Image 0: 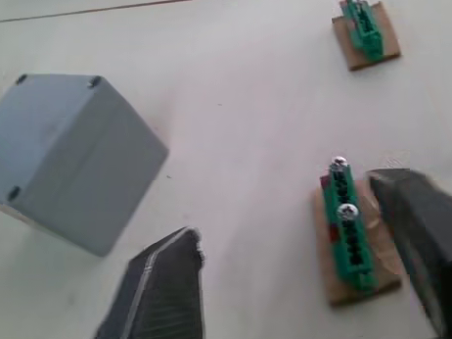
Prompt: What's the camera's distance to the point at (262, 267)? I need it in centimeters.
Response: It's roughly 14.4 cm from the lens.

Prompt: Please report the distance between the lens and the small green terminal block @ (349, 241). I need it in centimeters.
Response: I'd estimate 12.6 cm.

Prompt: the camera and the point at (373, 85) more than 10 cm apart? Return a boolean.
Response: true

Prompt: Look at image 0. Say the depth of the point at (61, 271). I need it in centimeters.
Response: Its depth is about 19.7 cm.

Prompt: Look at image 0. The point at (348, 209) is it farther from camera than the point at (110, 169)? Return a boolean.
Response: false

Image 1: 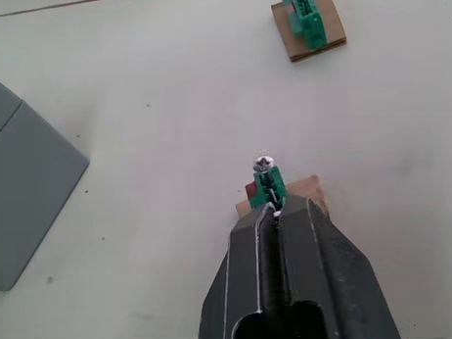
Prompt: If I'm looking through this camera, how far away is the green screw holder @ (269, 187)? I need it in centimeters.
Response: It's 10.6 cm away.

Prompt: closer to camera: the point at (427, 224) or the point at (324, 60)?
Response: The point at (427, 224) is the nearer one.

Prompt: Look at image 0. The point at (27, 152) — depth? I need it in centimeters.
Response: That's 16.8 cm.

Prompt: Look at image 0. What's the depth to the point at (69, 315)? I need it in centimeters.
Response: Approximately 18.1 cm.

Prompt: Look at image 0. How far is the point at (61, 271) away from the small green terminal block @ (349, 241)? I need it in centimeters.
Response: roughly 14.7 cm

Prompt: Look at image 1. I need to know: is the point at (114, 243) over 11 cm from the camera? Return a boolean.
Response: true

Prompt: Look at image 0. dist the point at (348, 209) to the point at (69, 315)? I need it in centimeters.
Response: ~13.9 cm

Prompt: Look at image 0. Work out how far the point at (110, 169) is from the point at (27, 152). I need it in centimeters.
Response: roughly 3.5 cm

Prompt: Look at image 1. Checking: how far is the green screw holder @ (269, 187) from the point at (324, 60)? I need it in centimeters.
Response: Around 7.5 cm, point to point.

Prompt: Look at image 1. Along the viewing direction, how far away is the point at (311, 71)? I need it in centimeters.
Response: That's 15.6 cm.

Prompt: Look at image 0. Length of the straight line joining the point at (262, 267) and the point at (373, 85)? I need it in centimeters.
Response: Straight line: 9.8 cm.

